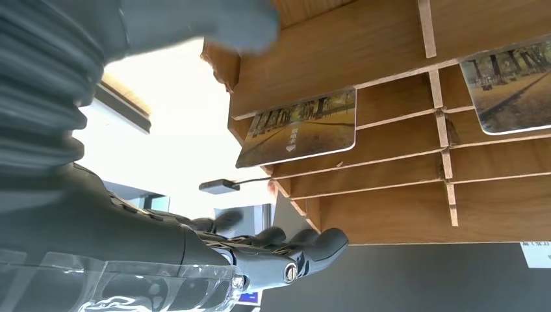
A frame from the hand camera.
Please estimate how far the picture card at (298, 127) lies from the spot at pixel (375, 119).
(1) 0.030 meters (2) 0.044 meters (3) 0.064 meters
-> 2
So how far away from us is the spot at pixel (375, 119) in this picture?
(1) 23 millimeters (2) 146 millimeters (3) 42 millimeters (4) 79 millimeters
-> 2
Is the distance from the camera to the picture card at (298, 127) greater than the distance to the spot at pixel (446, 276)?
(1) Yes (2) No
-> 2
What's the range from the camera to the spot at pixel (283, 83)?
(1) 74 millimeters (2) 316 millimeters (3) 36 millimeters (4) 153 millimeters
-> 4
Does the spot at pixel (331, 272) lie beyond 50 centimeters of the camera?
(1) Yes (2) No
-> 2
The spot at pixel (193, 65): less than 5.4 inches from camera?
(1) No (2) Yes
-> 1
